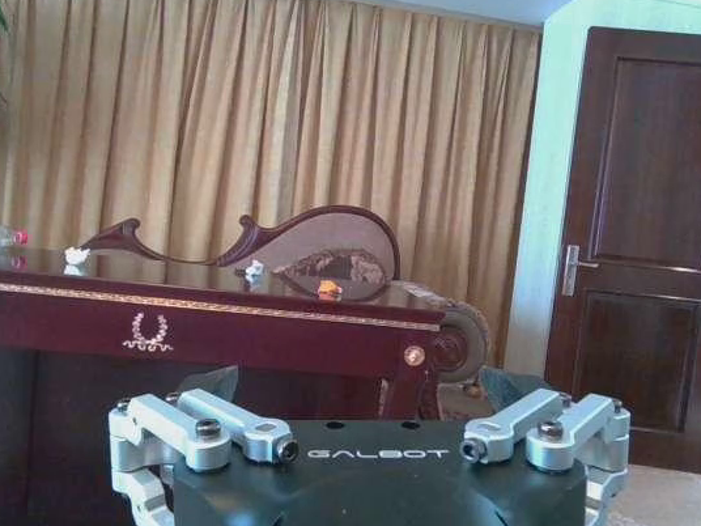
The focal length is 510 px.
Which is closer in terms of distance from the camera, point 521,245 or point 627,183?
point 627,183

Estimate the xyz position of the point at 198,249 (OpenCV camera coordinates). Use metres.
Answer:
(-0.920, -0.083, 3.069)

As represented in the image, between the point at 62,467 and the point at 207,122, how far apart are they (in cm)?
217.6

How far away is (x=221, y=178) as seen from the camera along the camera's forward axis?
3.082 m

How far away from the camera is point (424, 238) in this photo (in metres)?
3.309

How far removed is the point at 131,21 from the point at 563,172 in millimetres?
2545

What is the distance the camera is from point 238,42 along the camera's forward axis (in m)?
3.033

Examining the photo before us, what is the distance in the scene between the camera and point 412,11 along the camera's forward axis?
3.201 m

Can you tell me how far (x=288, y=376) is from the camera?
146.0 centimetres

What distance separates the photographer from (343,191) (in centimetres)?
321.3

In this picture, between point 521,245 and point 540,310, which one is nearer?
point 540,310

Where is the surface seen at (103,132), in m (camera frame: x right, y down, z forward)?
(-1.445, -0.764, 2.943)

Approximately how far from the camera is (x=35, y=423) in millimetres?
1378

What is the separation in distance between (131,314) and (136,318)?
0.013m

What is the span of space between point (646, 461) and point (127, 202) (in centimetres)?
307.5

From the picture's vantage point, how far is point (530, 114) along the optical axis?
3.376 m

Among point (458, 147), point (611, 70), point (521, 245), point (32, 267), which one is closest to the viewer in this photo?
point (32, 267)

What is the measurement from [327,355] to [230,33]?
8.529ft

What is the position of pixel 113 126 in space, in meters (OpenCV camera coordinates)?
(-1.394, -0.804, 2.951)

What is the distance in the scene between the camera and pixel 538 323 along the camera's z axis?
8.626 feet

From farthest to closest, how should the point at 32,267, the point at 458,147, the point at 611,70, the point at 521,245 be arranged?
1. the point at 458,147
2. the point at 521,245
3. the point at 611,70
4. the point at 32,267

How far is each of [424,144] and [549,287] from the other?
1237mm
